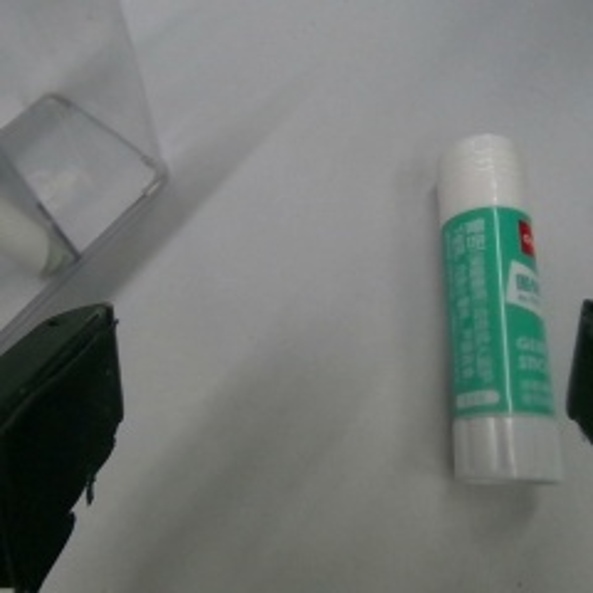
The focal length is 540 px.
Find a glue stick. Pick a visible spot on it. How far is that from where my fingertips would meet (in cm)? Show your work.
Where the fingertips would meet: at (332, 332), depth: about 11.4 cm
Glue stick: at (502, 307), depth: about 13.8 cm
Forward = object depth - fingertip depth = 13.8 - 11.4 = 2.4 cm
Right of the fingertips: about 4.6 cm
Down from the fingertips: about -0.5 cm
Total distance = sqrt(forward^2 + right^2 + down^2) = sqrt(2.4^2 + 4.6^2 + (-0.5)^2) = 5.2 cm
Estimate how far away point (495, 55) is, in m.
0.206
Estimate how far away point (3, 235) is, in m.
0.138
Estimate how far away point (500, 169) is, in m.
0.156
